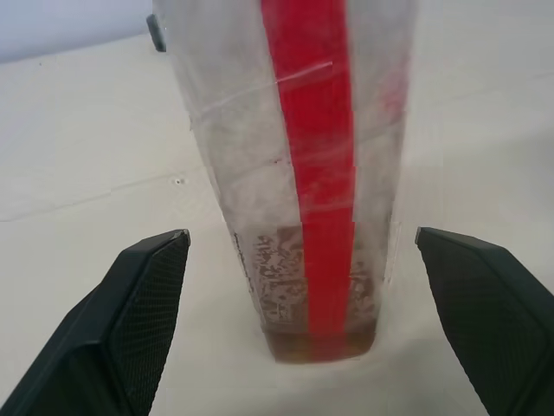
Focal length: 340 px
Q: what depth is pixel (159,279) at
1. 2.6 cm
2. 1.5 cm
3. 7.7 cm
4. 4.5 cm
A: 3.
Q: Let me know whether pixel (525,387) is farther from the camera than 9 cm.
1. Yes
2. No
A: 2.
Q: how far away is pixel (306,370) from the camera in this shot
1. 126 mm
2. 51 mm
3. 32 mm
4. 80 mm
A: 1.
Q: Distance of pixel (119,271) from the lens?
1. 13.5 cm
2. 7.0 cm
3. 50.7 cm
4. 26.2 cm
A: 2.
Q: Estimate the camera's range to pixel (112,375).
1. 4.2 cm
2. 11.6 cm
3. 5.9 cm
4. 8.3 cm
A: 3.
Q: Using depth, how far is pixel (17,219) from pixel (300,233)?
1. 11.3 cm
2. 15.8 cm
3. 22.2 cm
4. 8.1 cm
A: 3.
